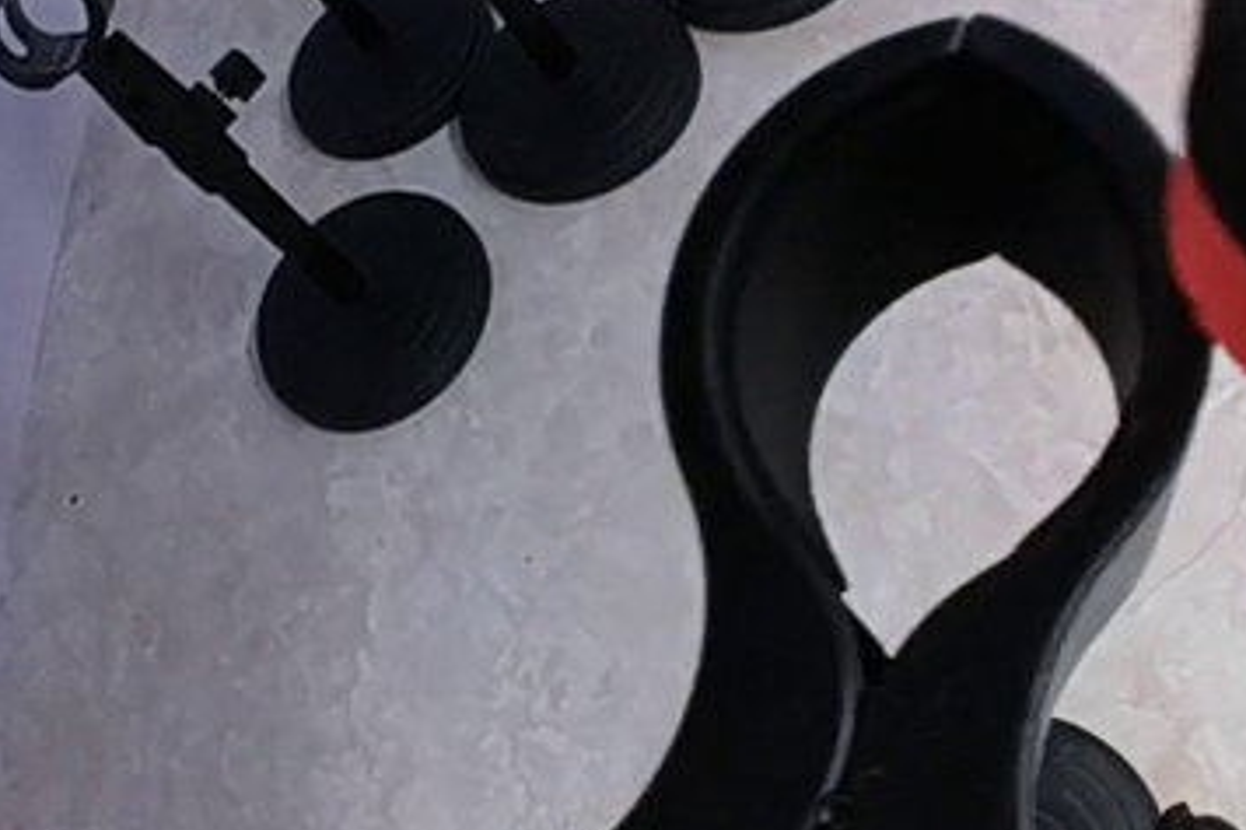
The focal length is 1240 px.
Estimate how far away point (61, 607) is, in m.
0.529
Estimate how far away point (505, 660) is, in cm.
44.3
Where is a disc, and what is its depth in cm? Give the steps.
Location: (362, 365)
Opposite edges: (288, 407), (463, 217)
Size in pixels = √((463 − 288)² + (407 − 217)²) = 258 px
Real size ≈ 11.3 cm
Distance from the camera = focal length × real size / size in pixels = 1240 × 11.3 / 258 = 54.3 cm
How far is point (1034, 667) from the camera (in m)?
0.081
